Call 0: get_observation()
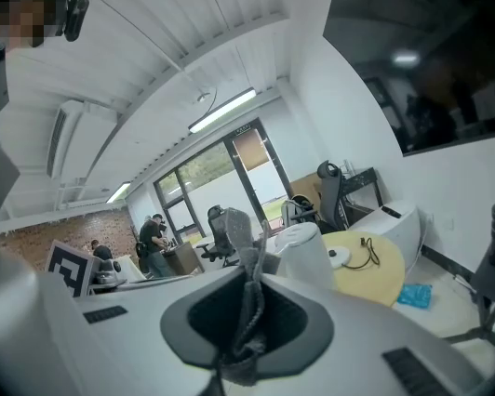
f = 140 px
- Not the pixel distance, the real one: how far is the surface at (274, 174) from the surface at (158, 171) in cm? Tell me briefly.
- Straight-line distance, the surface at (274, 174) to the surface at (158, 171): 301cm.
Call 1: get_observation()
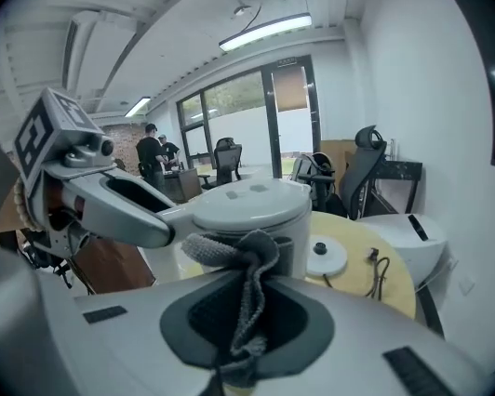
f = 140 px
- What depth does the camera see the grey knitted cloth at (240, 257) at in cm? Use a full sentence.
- The grey knitted cloth at (240, 257) appears at a camera distance of 10cm.
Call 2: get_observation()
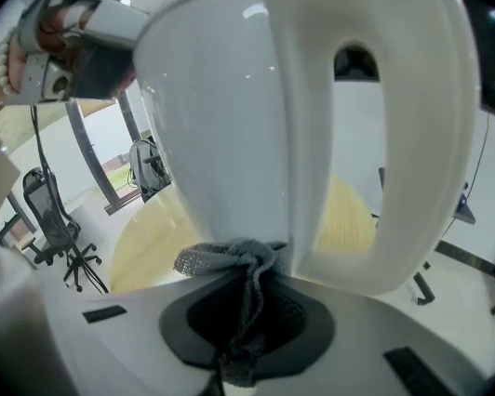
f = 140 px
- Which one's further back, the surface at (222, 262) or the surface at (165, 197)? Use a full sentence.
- Checking the surface at (222, 262) against the surface at (165, 197), the farther from the camera turns out to be the surface at (165, 197).
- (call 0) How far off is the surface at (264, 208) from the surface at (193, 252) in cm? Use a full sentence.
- The surface at (264, 208) lies at a distance from the surface at (193, 252) of about 180cm.
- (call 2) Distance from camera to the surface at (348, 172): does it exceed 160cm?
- No
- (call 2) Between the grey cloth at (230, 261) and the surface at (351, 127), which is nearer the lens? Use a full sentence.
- Between the surface at (351, 127) and the grey cloth at (230, 261), the one that comes first in depth is the grey cloth at (230, 261).
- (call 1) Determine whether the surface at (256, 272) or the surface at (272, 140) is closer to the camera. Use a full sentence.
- Of the surface at (256, 272) and the surface at (272, 140), the lower depth value goes to the surface at (256, 272).
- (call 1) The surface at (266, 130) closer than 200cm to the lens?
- No
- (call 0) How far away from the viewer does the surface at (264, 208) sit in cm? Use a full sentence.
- In camera coordinates, the surface at (264, 208) has a depth of 312cm.
